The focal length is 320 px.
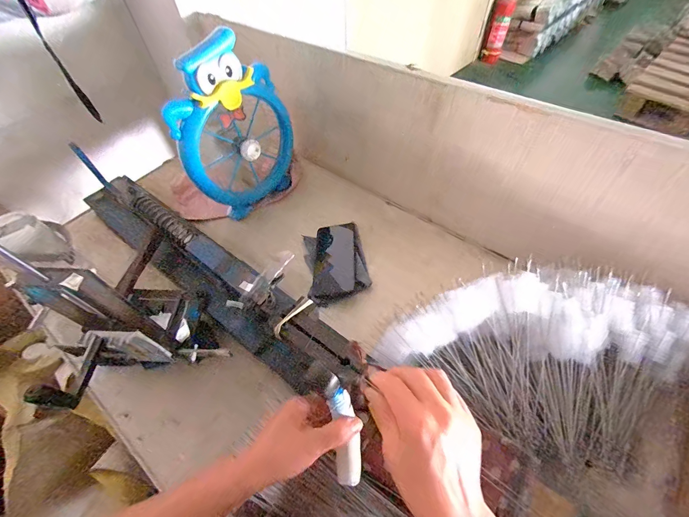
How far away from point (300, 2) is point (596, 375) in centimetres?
147.9

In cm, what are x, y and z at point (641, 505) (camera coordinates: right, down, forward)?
(35.5, 29.6, 38.3)

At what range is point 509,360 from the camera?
0.41 meters

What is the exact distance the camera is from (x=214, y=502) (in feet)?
0.94

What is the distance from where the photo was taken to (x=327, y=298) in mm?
559

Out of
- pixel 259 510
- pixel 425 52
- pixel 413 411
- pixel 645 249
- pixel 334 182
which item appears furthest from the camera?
pixel 425 52

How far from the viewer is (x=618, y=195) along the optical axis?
416 millimetres

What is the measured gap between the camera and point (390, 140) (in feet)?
2.00

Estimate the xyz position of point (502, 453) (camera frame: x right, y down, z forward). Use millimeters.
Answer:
(183, 226, 370)

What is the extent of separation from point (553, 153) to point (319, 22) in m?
1.28

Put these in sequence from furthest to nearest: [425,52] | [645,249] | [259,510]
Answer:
[425,52]
[645,249]
[259,510]

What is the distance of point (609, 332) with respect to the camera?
15.30 inches

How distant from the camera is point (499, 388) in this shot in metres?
0.41

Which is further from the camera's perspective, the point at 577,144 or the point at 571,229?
the point at 571,229

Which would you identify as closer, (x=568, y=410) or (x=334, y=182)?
(x=568, y=410)

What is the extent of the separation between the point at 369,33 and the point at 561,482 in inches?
80.60

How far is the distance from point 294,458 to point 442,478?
5.75 inches

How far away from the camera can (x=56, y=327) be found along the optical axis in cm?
85.6

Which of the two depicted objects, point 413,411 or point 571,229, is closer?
point 413,411

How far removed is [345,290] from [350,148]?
306mm

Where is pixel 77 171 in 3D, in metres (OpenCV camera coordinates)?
(-0.955, -0.310, 1.143)

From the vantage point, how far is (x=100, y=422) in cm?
46.6
